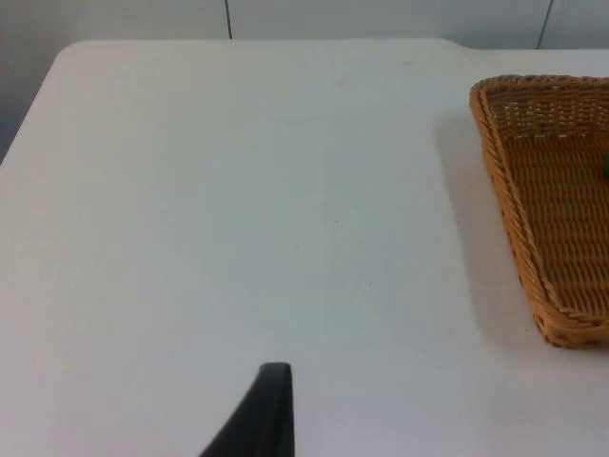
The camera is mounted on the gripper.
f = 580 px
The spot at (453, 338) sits 46.8 cm from the camera.
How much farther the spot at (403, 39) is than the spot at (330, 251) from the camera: 25.0 cm.
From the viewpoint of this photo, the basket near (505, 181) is 50.2 cm away.
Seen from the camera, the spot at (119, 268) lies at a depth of 51.6 cm.
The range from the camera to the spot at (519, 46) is 79.1 cm.
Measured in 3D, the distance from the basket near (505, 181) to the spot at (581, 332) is 14.5 cm.
